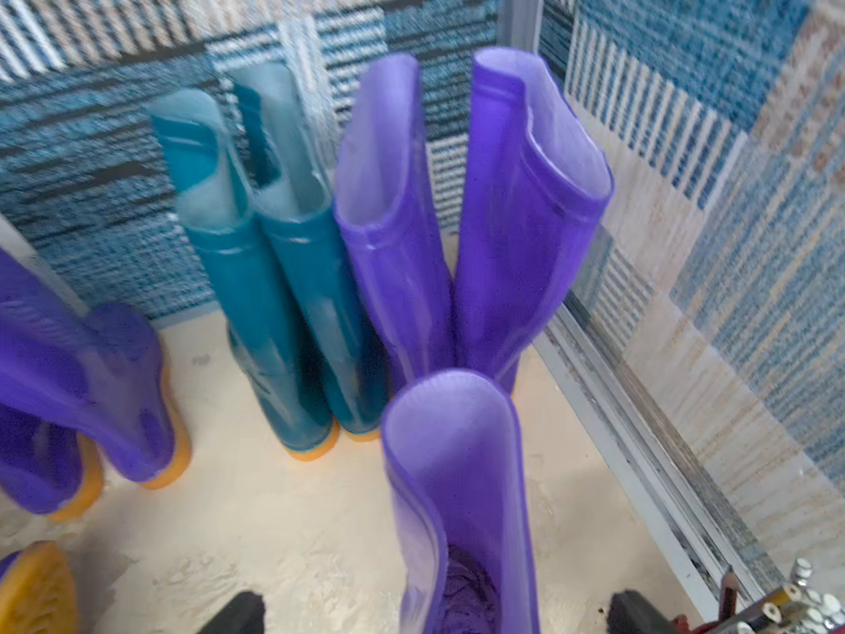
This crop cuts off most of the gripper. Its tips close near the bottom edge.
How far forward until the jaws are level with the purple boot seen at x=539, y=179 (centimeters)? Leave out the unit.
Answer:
20.3
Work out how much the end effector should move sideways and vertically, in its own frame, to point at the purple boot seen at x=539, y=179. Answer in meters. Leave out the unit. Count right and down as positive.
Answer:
(+0.056, -0.074)
